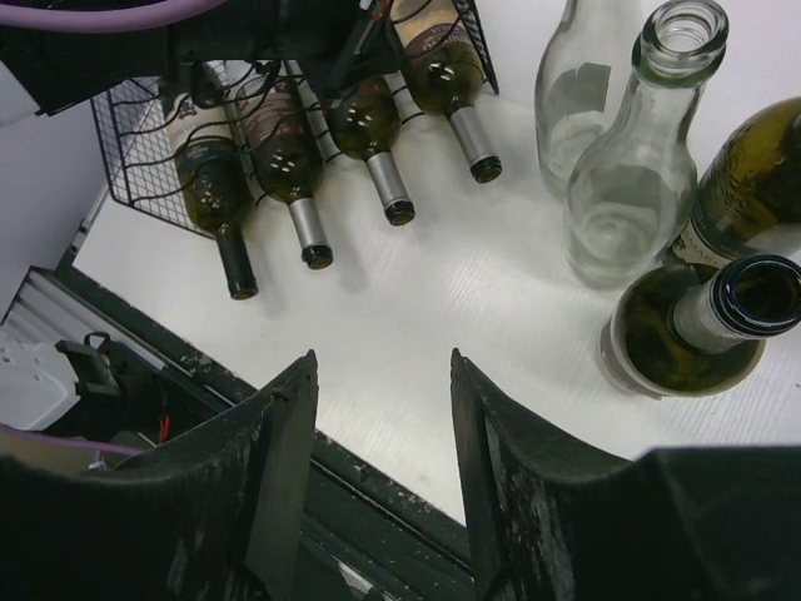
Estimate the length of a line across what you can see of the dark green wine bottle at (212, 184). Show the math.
Physical size: about 6.7 cm
Edge pixels: (183, 193), (244, 176)
Size in the image = sqrt((244 - 183)^2 + (193 - 176)^2) = 63 px
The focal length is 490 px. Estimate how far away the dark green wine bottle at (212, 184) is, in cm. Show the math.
Depth = focal length * physical size / size in the image = 490 * 6.7 / 63 = 52.1 cm
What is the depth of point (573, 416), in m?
0.445
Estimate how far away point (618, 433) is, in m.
0.431
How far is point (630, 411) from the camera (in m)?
0.431
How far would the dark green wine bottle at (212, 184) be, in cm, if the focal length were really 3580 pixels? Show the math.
Depth = focal length * physical size / size in the image = 3580 * 6.7 / 63 = 380.7 cm
